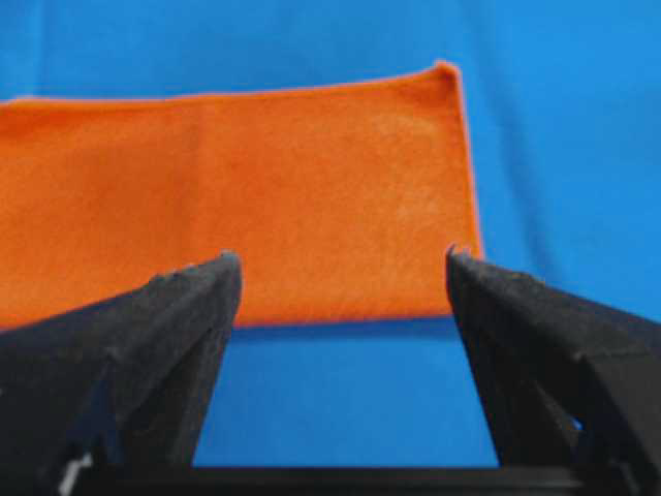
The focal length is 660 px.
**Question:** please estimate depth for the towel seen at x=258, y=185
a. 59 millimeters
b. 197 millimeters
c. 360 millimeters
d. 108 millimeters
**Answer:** c.

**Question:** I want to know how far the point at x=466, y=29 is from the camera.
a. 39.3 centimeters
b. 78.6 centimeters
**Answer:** a.

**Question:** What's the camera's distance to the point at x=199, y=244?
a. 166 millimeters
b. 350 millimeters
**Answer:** b.

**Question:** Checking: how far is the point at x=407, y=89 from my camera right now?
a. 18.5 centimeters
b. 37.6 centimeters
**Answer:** b.

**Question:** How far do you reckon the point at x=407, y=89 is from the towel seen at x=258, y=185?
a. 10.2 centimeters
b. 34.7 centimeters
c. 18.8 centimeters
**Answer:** a.

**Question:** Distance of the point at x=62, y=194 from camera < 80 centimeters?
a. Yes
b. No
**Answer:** a.

